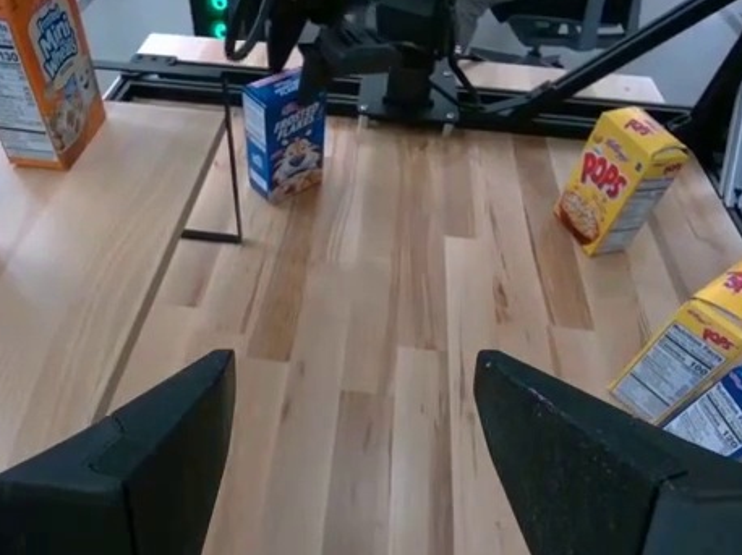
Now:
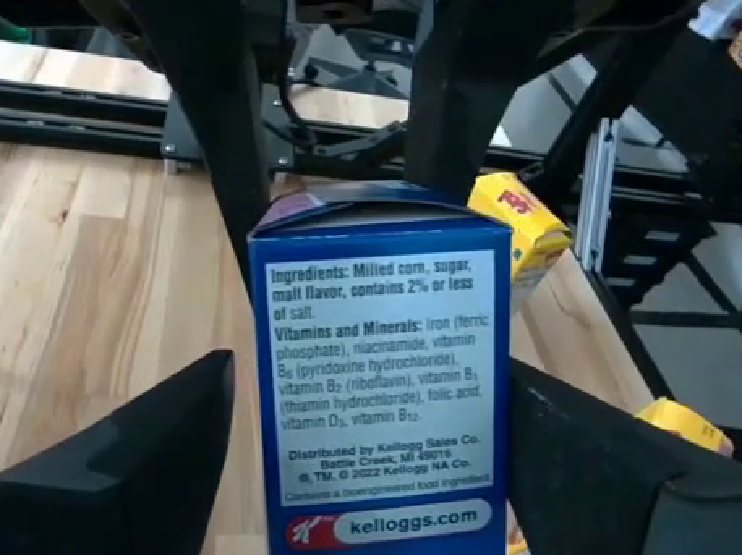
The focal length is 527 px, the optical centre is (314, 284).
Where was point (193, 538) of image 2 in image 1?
on the gripper
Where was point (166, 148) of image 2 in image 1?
[360, 107]
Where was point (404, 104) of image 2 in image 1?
[559, 71]
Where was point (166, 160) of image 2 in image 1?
[360, 117]
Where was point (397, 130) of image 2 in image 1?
[548, 87]
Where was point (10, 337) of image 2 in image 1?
[263, 224]
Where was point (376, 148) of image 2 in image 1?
[529, 104]
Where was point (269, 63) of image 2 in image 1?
[444, 37]
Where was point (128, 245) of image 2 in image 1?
[335, 174]
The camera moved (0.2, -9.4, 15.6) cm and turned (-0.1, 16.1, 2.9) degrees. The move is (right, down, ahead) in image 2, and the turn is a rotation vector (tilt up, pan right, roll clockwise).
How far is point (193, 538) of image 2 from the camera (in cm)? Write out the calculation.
In image 1: it moves with the camera, so can't triangulate
Depth ≈ 8.2 cm
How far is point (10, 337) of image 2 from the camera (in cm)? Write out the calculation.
In image 1: (263, 224)
Lens distortion: small
With the camera's turn undone = (263, 224) rotated by (0.1, -16.1, -2.9) degrees = (102, 226)
Parallax in y = 226 - 337 = -111 px
Pixels from centre = 226 - 284 = -58 px
Depth = (focal length * move down - pixels from centre * move ahead) / parallax = (527 * (-9.4) - (-58) * 15.6) / (-111) = (-4953.8 - (-904.8)) / (-111) = -4049 / (-111) = 36.5 cm
